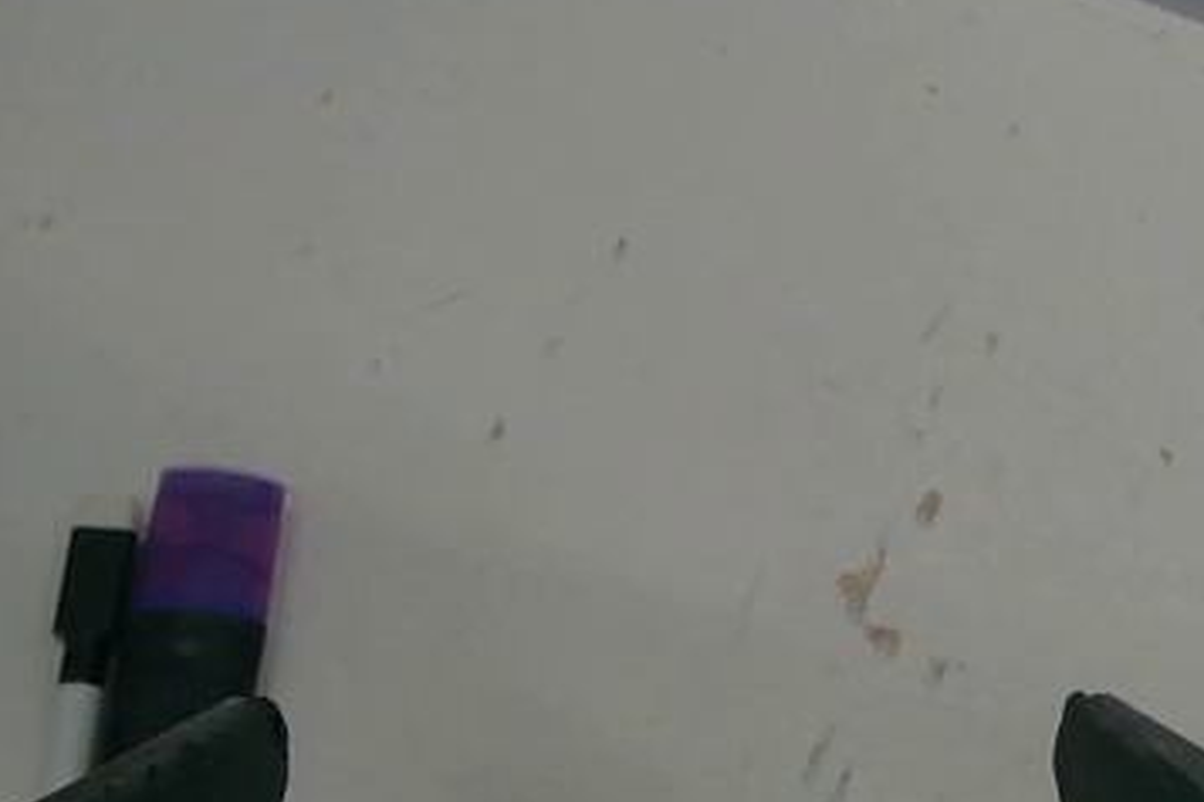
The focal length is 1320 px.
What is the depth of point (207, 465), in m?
0.291
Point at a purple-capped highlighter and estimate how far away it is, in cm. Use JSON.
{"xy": [204, 570], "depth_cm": 26.5}
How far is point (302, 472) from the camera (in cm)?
29.6
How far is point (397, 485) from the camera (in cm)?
29.9
